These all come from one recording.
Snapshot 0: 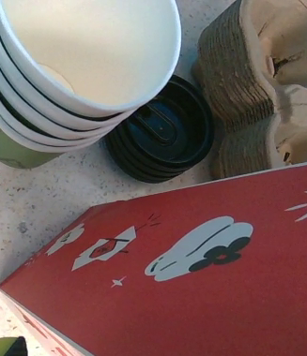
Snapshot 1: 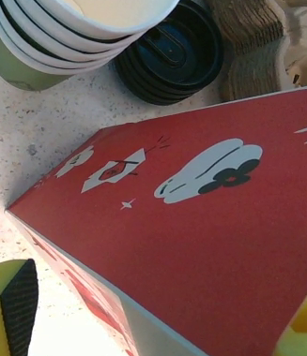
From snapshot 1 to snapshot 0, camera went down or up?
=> up
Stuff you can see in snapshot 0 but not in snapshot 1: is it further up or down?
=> up
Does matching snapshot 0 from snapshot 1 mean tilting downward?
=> no
